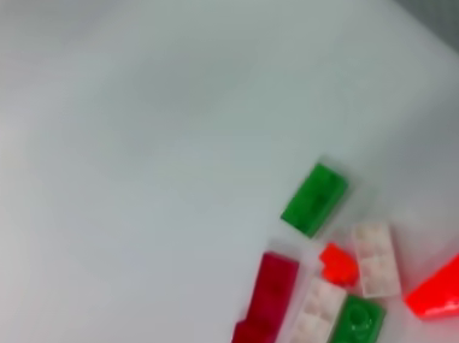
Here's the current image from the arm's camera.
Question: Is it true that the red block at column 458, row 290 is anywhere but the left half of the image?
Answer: yes

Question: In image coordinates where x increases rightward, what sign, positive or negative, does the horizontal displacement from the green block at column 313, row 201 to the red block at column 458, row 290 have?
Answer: positive

